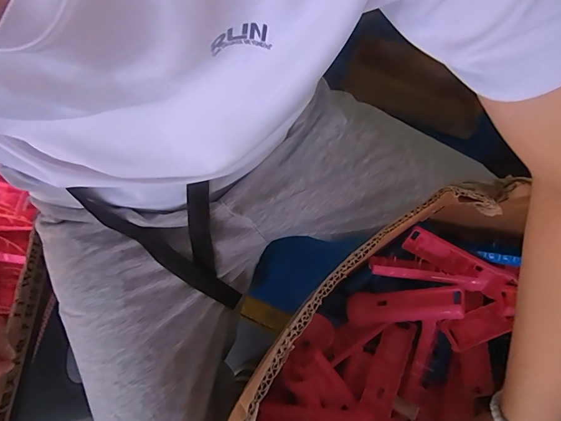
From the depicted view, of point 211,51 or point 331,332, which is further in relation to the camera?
point 331,332

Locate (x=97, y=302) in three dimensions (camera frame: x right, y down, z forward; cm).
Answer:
(-20.2, 10.2, 43.2)

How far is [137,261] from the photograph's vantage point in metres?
0.44

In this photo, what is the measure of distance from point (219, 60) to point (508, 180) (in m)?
0.26

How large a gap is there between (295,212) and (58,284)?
0.29m

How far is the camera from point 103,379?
1.433 ft

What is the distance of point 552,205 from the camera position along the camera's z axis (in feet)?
0.76

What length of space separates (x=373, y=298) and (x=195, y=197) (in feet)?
0.93

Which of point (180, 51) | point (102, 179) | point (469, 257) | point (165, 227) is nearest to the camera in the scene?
point (180, 51)

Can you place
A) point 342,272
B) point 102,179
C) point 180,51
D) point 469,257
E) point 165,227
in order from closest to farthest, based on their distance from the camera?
point 180,51, point 342,272, point 102,179, point 165,227, point 469,257

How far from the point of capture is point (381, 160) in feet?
1.62

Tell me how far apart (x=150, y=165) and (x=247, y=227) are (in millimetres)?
174

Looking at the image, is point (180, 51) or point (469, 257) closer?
point (180, 51)

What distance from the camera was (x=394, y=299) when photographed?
1.632 ft

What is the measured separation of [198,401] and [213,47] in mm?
421

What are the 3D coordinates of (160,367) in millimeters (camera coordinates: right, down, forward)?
(-140, 185, 452)

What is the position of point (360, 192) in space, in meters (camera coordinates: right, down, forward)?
(0.112, -0.024, 0.505)

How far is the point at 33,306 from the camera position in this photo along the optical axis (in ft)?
1.69

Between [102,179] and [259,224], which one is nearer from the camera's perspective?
[102,179]

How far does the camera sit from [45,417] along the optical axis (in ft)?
1.86

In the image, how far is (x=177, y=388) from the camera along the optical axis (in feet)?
1.50

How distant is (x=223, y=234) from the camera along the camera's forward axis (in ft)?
1.57

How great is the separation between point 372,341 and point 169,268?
1.006 feet
